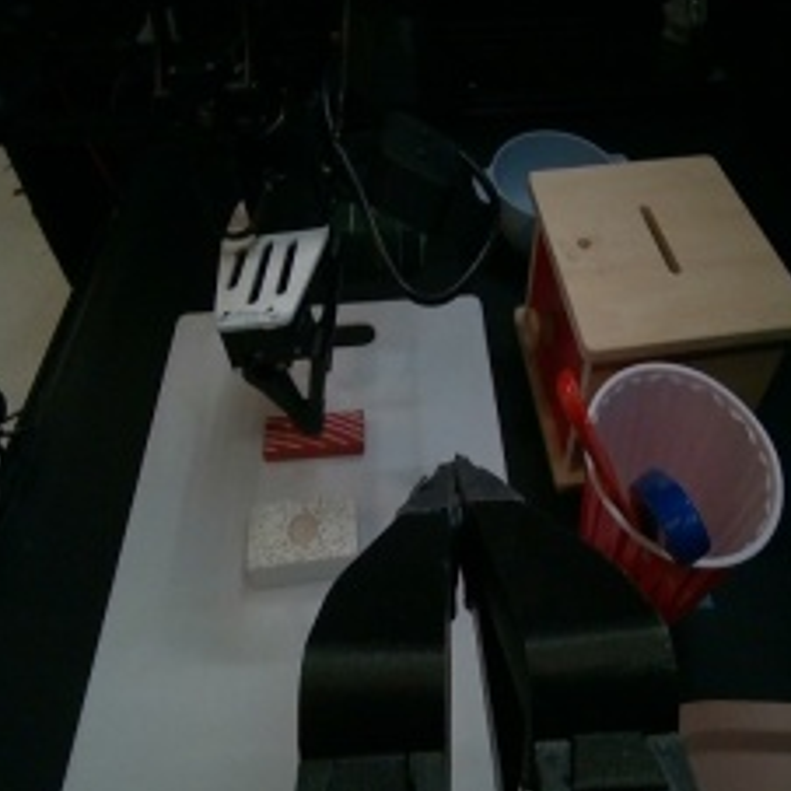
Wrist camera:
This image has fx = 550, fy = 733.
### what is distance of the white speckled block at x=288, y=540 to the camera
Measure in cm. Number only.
36.6

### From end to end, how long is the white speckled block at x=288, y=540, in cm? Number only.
6.9

